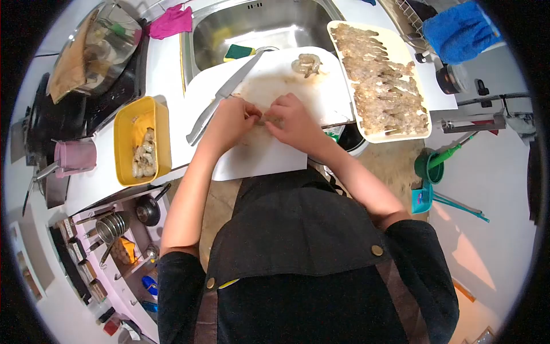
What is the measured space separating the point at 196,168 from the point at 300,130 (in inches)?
7.16

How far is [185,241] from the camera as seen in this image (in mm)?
269

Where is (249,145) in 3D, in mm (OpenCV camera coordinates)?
(-48, -73, 348)

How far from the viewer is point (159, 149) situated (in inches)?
12.34

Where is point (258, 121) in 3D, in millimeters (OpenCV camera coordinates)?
(-29, -119, 333)

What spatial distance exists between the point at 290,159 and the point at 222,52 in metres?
0.48

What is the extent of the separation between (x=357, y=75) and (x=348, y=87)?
0.05 m

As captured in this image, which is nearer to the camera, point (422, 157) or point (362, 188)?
point (362, 188)

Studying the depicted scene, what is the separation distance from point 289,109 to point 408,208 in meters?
1.64

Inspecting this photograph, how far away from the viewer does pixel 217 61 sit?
18.91 inches

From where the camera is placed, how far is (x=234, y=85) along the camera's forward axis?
0.33m

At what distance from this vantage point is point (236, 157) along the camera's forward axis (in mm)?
352

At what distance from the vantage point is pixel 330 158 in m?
0.30

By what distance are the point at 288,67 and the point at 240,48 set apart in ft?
0.97

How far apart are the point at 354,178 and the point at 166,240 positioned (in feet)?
1.14

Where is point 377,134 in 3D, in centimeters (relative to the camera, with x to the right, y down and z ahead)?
(23.9, -11.0, 34.0)

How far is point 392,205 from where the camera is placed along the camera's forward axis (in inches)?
10.83

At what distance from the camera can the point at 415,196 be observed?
1.27 metres

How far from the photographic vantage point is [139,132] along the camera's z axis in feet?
1.18
